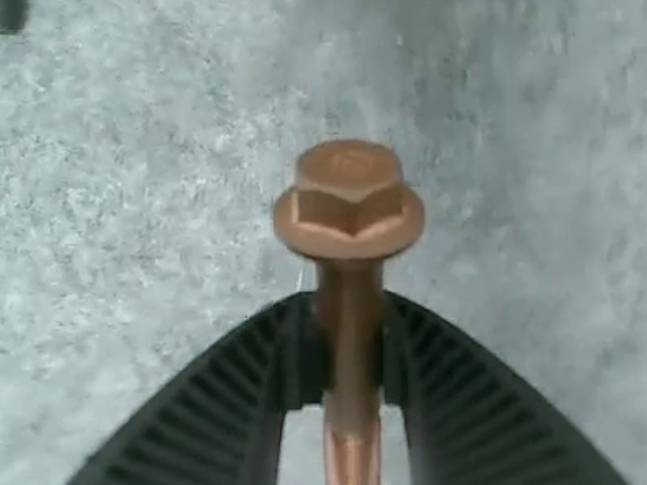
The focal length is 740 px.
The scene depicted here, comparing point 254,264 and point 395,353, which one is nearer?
point 395,353

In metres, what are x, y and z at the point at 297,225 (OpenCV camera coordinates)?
(-0.004, -0.002, 0.108)

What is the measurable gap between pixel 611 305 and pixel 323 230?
14.0cm

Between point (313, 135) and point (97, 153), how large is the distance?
5.8 centimetres

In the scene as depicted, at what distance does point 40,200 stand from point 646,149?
0.550 ft

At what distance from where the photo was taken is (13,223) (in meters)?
0.21

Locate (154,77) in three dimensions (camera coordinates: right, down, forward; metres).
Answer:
(-0.045, -0.044, 0.199)

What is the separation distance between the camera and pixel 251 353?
0.11 m

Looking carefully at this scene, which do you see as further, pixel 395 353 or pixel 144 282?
pixel 144 282

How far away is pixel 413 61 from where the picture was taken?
0.646 ft

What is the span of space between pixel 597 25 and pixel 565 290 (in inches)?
2.99

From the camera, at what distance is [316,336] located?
121 millimetres

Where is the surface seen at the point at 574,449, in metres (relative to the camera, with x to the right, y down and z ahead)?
(0.030, 0.024, 0.088)

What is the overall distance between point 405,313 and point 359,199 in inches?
1.19

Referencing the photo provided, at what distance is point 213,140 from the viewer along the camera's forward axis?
0.666 feet

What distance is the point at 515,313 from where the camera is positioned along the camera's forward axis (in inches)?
8.53

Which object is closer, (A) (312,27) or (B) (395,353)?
(B) (395,353)

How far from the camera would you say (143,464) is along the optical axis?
91 millimetres

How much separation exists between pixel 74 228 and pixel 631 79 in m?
0.16

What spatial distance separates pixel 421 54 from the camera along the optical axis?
196mm

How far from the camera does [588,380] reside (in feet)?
0.73
